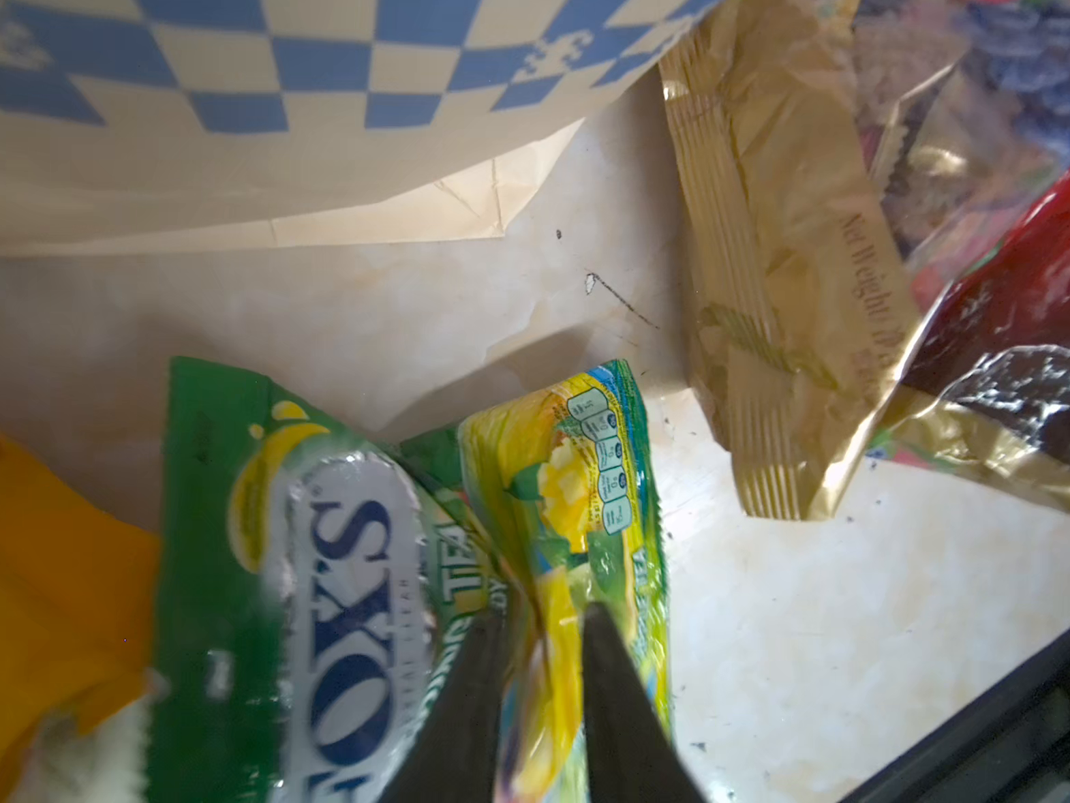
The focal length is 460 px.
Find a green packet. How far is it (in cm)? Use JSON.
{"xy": [341, 549], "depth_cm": 10.2}
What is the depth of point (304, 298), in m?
0.150
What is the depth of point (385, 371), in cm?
15.7
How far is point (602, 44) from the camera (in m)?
0.078
